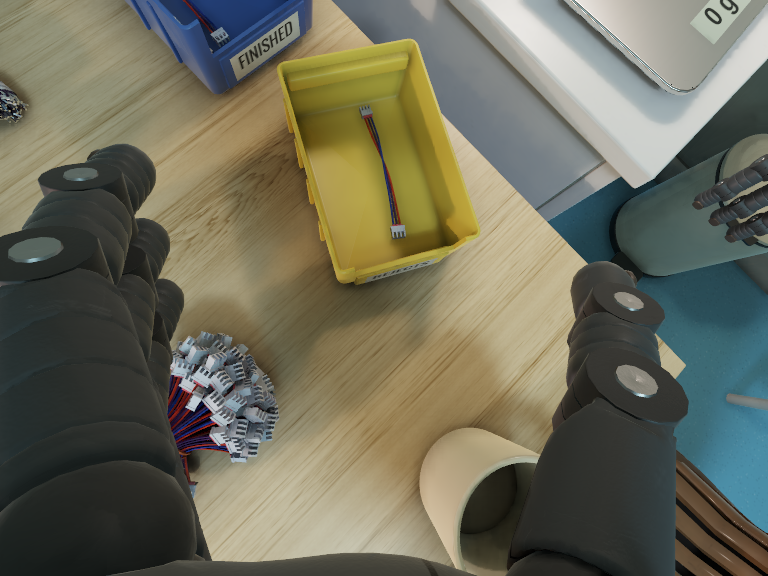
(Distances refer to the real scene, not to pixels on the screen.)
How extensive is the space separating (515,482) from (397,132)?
0.28 m

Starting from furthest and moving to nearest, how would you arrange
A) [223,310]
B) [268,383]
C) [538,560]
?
1. [223,310]
2. [268,383]
3. [538,560]

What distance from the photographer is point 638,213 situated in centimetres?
107.7

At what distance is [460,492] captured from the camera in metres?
0.21

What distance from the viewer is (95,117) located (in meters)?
0.31

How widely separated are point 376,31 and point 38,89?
31.7 centimetres

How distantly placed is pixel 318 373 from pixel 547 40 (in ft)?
1.00

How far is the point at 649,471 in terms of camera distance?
0.07 m

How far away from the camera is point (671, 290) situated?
118.2cm

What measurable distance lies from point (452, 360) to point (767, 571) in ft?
2.58

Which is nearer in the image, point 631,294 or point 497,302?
point 631,294

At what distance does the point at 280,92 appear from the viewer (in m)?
0.33

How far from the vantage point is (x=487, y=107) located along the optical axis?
40.0 cm

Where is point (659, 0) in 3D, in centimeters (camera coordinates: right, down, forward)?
(20.7, -21.6, 30.7)

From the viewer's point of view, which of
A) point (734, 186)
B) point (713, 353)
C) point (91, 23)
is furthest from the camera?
point (713, 353)

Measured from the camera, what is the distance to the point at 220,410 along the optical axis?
24.0cm

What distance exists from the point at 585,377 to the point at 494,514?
0.25 meters

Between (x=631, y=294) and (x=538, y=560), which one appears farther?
(x=631, y=294)

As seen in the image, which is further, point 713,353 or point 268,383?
point 713,353

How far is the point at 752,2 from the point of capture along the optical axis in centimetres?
31.8

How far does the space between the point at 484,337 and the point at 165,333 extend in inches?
9.67

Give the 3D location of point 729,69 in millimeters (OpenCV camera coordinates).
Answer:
(277, -175, 327)

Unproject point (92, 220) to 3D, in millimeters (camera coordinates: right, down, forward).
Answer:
(-57, -13, 80)
